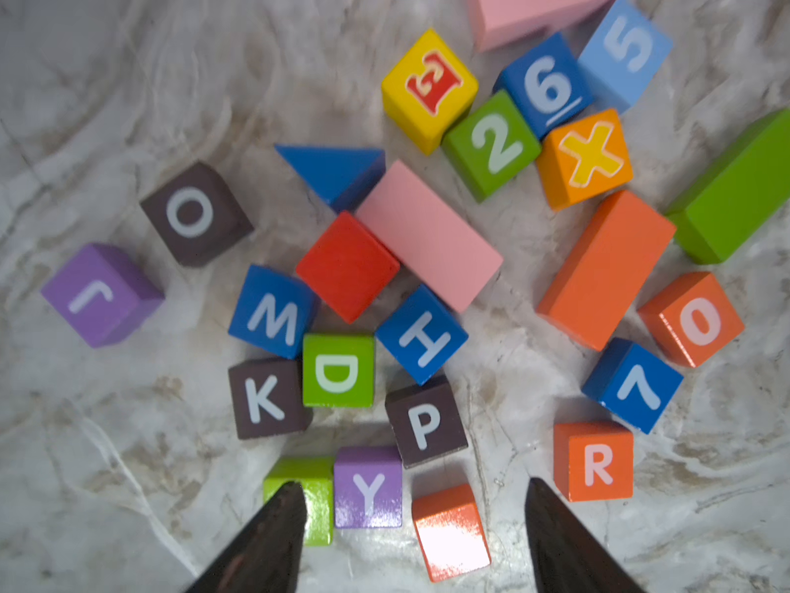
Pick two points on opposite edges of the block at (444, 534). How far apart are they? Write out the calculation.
Physical span: about 2.9 cm
Edge pixels: (419, 542), (482, 523)
Span in pixels = sqrt((482 - 419)^2 + (542 - 523)^2) = 66 px
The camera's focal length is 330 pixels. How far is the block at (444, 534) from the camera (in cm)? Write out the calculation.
Depth = focal length * physical span / span in pixels = 330 * 2.9 / 66 = 14.5 cm
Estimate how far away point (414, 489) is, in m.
0.160
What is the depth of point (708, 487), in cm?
16.5
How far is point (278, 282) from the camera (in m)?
0.136
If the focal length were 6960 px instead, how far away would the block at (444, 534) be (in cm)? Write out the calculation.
Depth = focal length * physical span / span in pixels = 6960 * 2.9 / 66 = 305.8 cm
